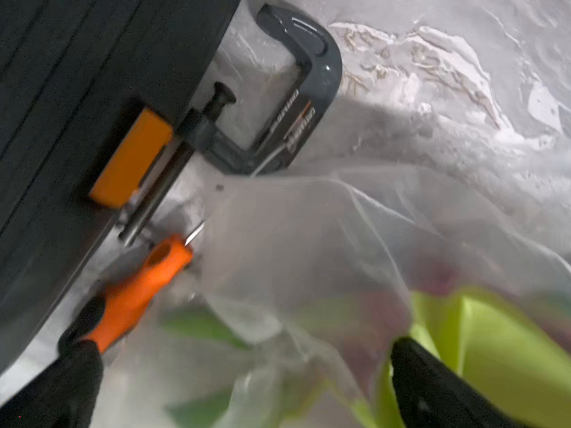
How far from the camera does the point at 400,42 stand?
18.8cm

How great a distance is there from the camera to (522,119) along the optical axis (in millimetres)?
216

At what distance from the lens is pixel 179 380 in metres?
0.184

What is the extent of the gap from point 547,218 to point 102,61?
0.280m

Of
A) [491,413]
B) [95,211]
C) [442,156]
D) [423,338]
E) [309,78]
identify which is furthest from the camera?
[442,156]

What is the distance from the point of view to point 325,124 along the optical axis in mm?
183

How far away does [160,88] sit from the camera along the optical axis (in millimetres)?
107

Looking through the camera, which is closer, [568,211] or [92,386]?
[92,386]

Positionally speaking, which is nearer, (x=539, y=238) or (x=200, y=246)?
(x=200, y=246)

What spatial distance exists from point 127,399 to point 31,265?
4.53 inches

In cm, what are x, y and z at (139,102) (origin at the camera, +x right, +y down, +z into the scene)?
(-5.3, -3.8, 10.4)

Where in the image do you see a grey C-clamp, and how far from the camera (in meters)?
(312, 83), 0.169 meters

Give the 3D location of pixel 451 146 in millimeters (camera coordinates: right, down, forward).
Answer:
(104, -41, 206)

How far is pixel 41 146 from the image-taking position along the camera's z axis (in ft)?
0.308

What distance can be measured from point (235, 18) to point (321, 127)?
0.075 metres

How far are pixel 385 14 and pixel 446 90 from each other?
0.192ft

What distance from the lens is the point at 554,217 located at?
23.3cm

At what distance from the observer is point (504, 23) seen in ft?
0.667
